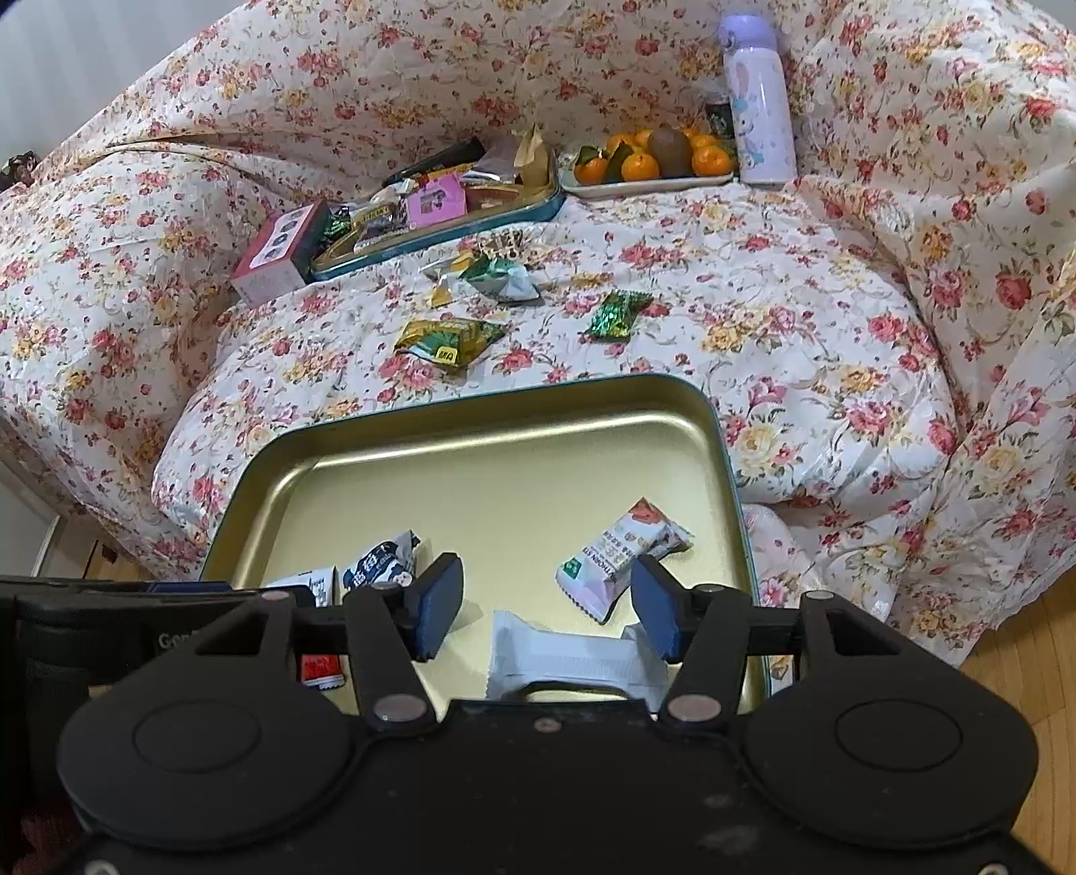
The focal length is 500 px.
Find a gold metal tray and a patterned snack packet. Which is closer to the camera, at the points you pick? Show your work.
Gold metal tray: at (510, 481), depth: about 29.0 cm
Patterned snack packet: at (592, 578), depth: about 23.4 cm
Comparison: 23.4 < 29.0
Closer: patterned snack packet
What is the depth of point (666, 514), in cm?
25.3
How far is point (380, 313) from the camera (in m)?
0.46
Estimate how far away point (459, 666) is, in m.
0.23
